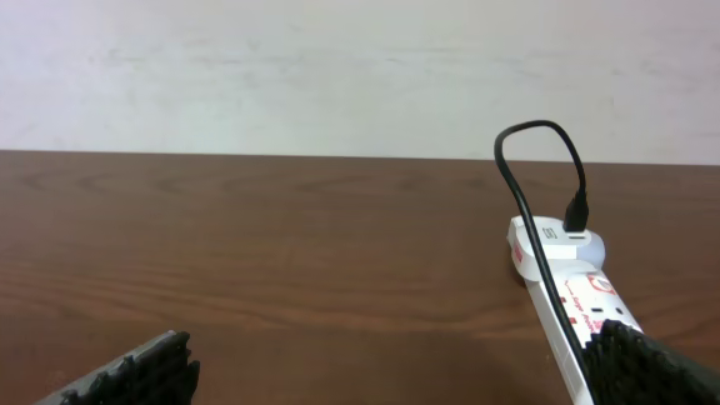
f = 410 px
The camera sees the white adapter at (560, 240) at a depth of 32.7cm.
Straight-line range from the fingertips to the black lead at (576, 213): 28.5cm.
Relative to the end effector, the white adapter at (560, 240) falls on the right.
